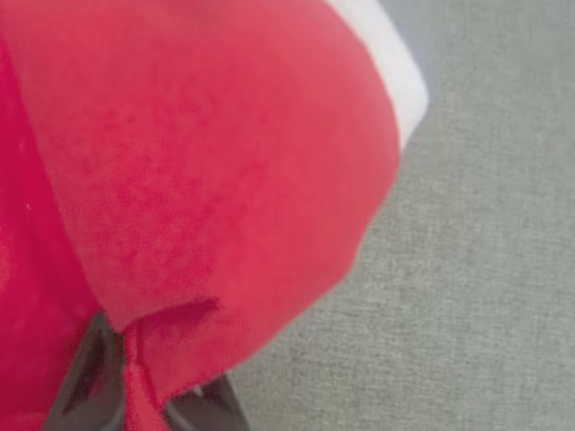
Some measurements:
I want to know how far the point at (318, 403) is from the point at (505, 386). I need it in millimeters.
About 66 millimeters, straight-line.
Estimate how far from the lens the point at (567, 424) is. I need it in millimeters.
Somewhere near 210 millimeters.
The point at (458, 139) and the point at (318, 403): which of them is farther from the lens?
I think the point at (458, 139).
The point at (466, 272) is how far from the camera, in millimeters?
It's about 206 millimeters away.
Can you tell how far the point at (453, 289) is from the camera, in millimeters?
The depth is 202 millimeters.
What is the depth value of the point at (472, 158), in millimeters?
Maybe 217 millimeters.
Camera-to-point at (505, 386) range, in millimeters?
I'd say 203 millimeters.
